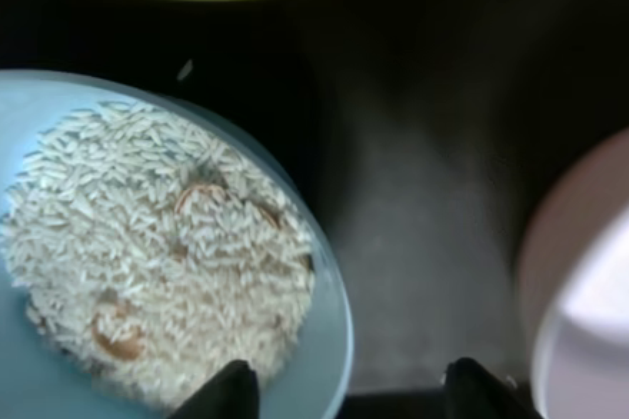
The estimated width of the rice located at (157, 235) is 9.2 cm.
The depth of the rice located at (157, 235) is 13.2 cm.
